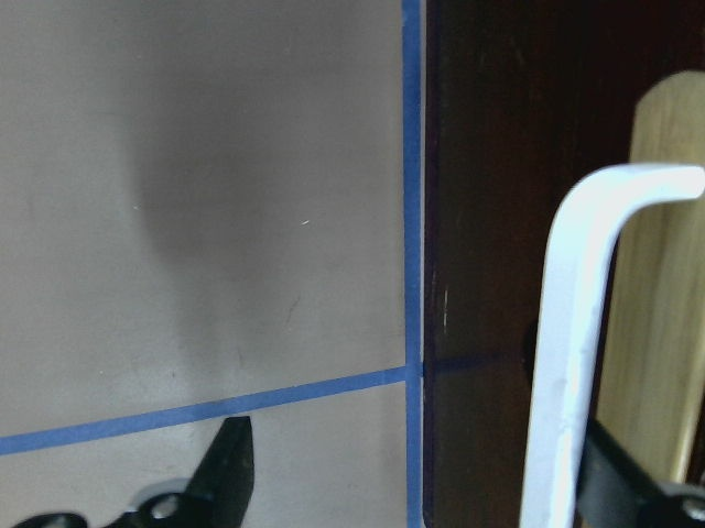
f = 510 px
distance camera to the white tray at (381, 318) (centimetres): Not visible.
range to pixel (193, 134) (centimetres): 23.2
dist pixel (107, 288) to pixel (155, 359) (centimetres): 4.2
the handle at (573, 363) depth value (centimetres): 13.1
